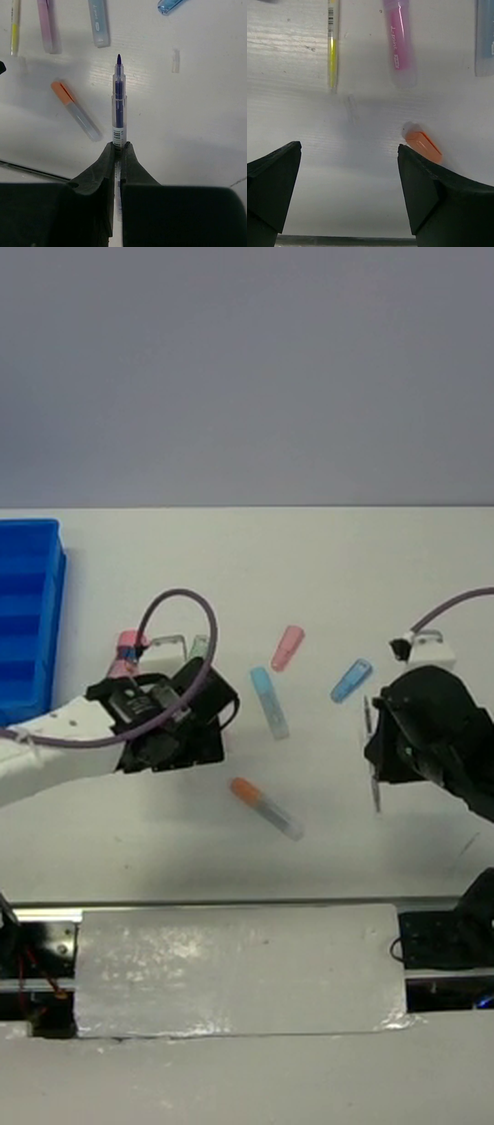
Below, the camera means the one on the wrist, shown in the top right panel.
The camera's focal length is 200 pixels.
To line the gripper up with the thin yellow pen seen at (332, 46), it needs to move 0.7 inches to the left.
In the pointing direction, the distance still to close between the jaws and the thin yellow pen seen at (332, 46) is 4.0 inches.
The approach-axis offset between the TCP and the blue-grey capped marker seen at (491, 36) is 4.2 inches.
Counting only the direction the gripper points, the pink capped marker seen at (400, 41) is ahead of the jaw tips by 3.9 inches.
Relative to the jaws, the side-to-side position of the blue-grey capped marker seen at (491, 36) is 5.3 inches to the right.
